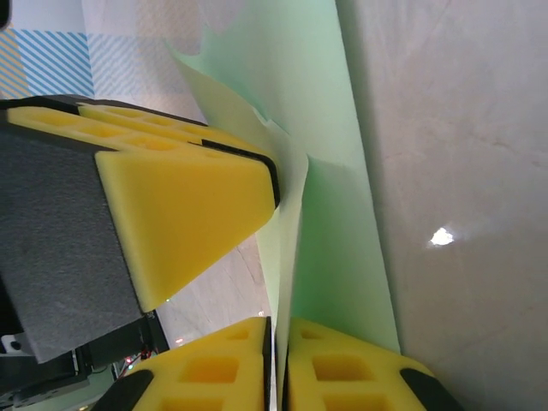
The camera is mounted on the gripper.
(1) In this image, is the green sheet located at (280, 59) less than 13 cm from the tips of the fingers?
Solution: yes
